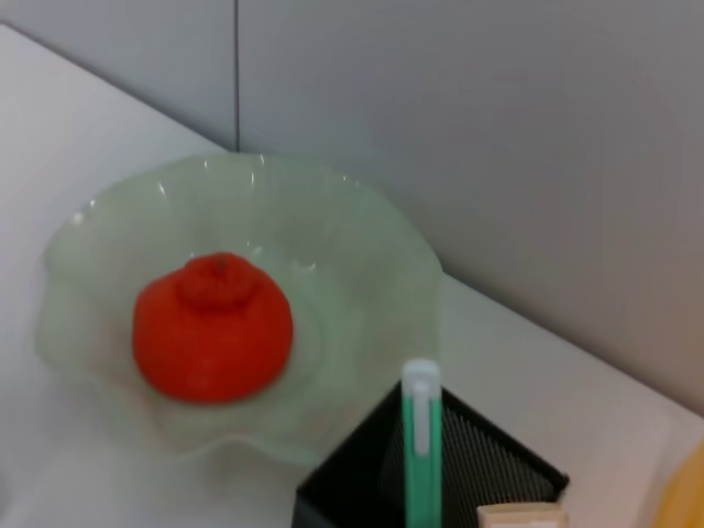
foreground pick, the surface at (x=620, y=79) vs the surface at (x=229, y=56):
The surface at (x=620, y=79).
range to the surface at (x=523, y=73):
36.0 centimetres.
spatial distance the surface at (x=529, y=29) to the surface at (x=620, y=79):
5.2 centimetres.
